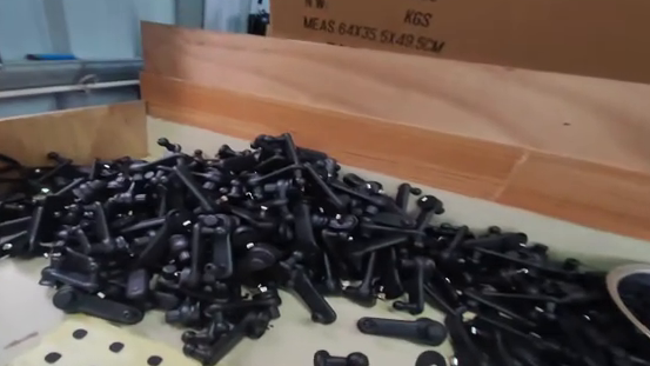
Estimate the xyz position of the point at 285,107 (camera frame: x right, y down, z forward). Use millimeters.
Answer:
(-74, -171, 638)

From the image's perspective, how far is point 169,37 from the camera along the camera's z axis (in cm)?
67.5

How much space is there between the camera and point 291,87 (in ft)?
2.030

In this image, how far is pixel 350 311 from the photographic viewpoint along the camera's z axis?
447mm

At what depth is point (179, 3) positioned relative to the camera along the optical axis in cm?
87.3

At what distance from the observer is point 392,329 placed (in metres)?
0.404

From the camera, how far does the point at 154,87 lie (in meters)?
0.726

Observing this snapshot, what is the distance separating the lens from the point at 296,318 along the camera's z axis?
0.415 meters

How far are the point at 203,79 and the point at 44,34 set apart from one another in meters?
0.304

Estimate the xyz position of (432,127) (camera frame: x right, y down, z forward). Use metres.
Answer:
(0.152, -0.105, 0.567)

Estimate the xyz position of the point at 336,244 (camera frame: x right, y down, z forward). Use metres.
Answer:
(0.011, 0.104, 0.471)

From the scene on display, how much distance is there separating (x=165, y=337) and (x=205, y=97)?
549 millimetres

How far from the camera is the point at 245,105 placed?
0.664m

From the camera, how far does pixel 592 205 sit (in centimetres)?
56.5

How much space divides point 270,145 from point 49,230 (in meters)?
0.345
